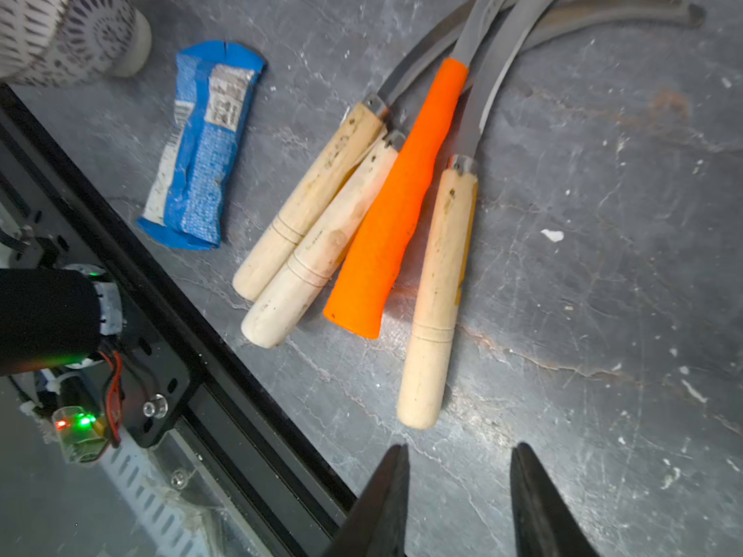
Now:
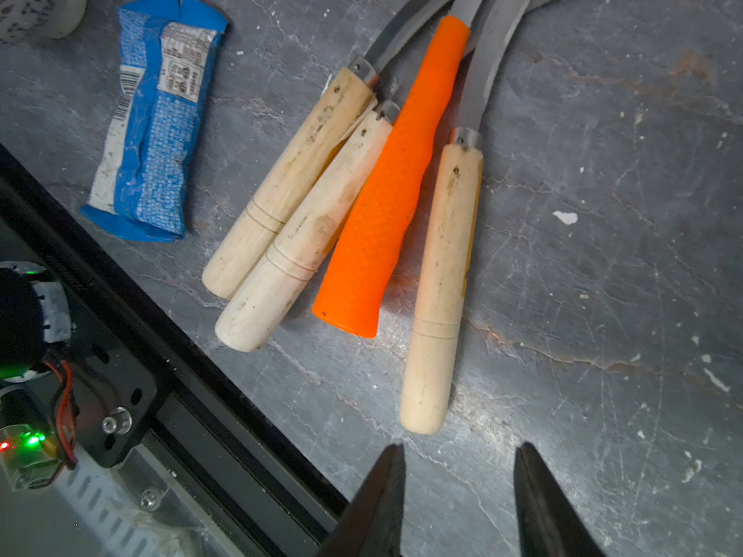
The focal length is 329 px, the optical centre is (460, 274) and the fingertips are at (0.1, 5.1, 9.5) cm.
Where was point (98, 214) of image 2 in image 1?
[150, 225]
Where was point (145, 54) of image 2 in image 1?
[196, 91]
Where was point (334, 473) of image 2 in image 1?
[339, 463]
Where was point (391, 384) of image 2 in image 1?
[392, 383]
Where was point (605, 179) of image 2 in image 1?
[589, 201]
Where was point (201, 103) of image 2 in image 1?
[238, 132]
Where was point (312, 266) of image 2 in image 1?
[326, 274]
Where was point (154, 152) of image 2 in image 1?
[198, 173]
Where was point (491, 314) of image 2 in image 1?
[484, 322]
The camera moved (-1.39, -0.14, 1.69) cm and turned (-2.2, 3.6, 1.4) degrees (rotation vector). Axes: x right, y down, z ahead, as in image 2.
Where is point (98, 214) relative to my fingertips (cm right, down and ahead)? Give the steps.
Same point in image 1: (150, 225)
Lens distortion: small
With the camera's turn undone = (150, 225) rotated by (2.2, -3.6, -1.4) degrees = (105, 217)
Parallax in x = 105 - 98 = 7 px, too small to triangulate
Estimated depth ≈ 19.3 cm
Right of the camera ≈ -21.3 cm
Down from the camera ≈ -3.3 cm
Offset = (right, down, depth) - fingertips = (-21.3, -3.3, 19.3) - (0.1, 5.1, 9.5) = (-21.4, -8.4, 9.8) cm
Between the fingers? no
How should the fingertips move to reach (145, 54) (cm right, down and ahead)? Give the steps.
Same point in image 1: (196, 91)
Lens distortion: small
With the camera's turn undone = (196, 91) rotated by (2.2, -3.6, -1.4) degrees = (148, 70)
Parallax in y = 70 - 54 = 16 px
Pixels from centre = 70 - 274 = -204 px
Depth = (focal length · move down - pixels from centre · move ahead) / parallax = (329 · (-0.14) - (-204) · 1.69) / 16 = (-46.06 - (-344.76)) / 16 = 298.7 / 16 = 18.7 cm
Right of the camera ≈ -18.0 cm
Down from the camera ≈ -11.7 cm
Offset = (right, down, depth) - fingertips = (-18.0, -11.7, 18.7) - (0.1, 5.1, 9.5) = (-18.1, -16.8, 9.2) cm
Between the fingers? no
